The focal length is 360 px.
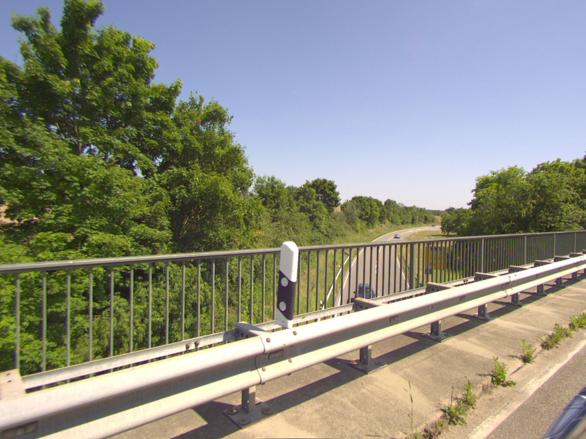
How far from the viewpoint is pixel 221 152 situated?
16.4m

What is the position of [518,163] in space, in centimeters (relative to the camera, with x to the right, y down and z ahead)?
(2020, -482, 3242)

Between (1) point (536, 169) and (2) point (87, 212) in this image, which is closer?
(2) point (87, 212)

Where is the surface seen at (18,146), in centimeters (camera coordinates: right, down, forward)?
(-851, -217, 1129)

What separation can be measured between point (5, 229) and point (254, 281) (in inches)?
634

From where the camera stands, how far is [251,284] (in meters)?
24.9

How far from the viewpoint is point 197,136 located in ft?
62.5

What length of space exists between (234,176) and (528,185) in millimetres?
20898

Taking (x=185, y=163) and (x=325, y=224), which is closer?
(x=185, y=163)

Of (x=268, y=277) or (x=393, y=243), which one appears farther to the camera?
(x=268, y=277)

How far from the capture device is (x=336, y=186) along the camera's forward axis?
241 ft

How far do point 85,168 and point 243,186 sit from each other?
21.4 ft

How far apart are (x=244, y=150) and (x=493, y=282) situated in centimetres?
1150

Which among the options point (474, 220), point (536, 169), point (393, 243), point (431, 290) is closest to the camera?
point (393, 243)

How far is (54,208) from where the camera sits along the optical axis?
434 inches

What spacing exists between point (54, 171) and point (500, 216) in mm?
32871

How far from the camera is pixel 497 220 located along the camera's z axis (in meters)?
27.7

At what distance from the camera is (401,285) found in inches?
1724

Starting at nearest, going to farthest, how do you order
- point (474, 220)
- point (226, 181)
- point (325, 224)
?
1. point (226, 181)
2. point (474, 220)
3. point (325, 224)

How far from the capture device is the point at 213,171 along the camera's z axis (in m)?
17.2

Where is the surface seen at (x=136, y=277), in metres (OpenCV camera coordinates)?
(-7.67, 2.74, 17.92)

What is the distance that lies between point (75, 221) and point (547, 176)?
2796 centimetres

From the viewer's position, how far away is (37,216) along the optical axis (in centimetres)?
1206
